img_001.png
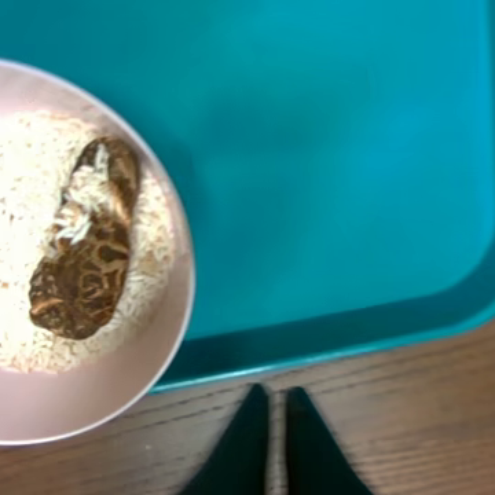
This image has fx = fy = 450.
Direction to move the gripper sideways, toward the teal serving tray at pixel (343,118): right.
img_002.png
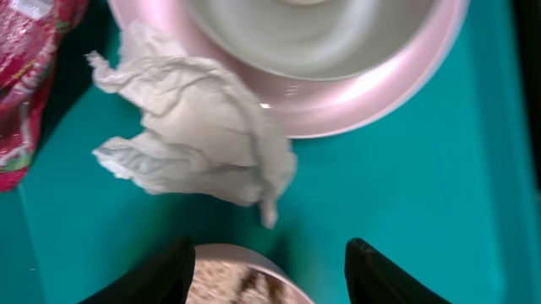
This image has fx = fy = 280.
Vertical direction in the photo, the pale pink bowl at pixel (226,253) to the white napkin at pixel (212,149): up.
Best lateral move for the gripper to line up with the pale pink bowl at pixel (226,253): left.
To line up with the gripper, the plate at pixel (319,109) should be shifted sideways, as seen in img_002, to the left.
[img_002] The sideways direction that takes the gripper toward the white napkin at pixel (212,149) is left.
